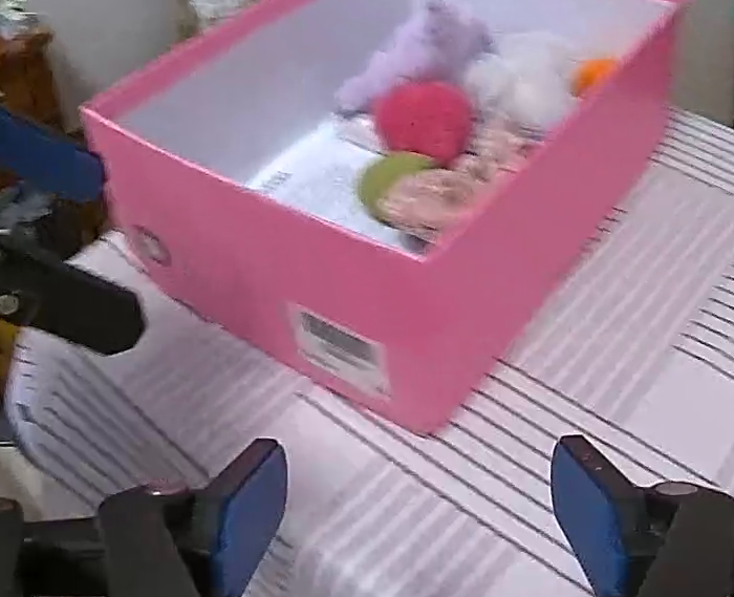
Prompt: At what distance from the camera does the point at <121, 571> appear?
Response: 8.0 cm

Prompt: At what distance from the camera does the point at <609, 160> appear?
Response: 39.5 cm

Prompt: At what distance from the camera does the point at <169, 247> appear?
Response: 38.0 cm

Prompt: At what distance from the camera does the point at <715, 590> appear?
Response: 6.7 cm

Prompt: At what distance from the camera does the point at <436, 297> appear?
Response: 28.3 cm

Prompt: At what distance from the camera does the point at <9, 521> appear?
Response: 8.8 cm

